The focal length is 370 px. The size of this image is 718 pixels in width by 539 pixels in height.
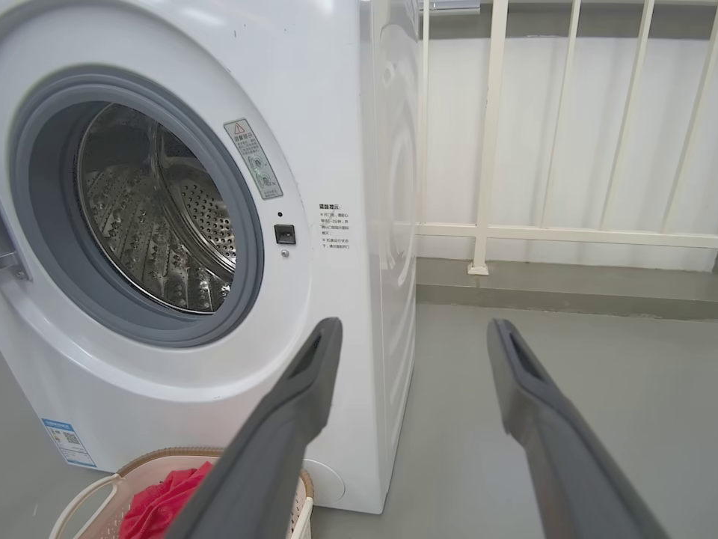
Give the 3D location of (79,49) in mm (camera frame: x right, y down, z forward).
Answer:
(-275, -217, 378)

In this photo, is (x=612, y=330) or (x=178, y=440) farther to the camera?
(x=612, y=330)

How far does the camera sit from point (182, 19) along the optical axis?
0.332 meters

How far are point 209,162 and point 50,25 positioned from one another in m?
0.199

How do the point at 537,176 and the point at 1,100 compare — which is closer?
the point at 1,100

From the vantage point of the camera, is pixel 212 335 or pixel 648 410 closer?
pixel 212 335

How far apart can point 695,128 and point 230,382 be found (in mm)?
1312

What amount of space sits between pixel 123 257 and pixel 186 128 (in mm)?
310

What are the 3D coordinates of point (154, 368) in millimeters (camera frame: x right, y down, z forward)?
(-288, 140, 550)

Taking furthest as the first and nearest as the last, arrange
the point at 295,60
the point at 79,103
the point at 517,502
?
the point at 517,502 > the point at 79,103 > the point at 295,60

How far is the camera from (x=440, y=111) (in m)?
1.058

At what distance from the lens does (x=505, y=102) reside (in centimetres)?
102.2

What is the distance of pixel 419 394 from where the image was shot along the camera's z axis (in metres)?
0.779

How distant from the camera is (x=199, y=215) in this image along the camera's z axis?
77.6cm

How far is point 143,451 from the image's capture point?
611mm

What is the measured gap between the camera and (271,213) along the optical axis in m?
0.405

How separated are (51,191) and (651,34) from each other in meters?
1.354

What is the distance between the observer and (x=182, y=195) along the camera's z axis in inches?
30.12

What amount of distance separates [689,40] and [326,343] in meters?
1.356

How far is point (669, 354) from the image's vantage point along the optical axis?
2.737 ft

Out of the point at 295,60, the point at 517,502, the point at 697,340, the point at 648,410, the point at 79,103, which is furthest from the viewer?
the point at 697,340

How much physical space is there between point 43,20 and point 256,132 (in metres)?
0.236

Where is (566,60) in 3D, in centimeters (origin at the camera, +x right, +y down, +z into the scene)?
(55.9, -56.9, 92.5)
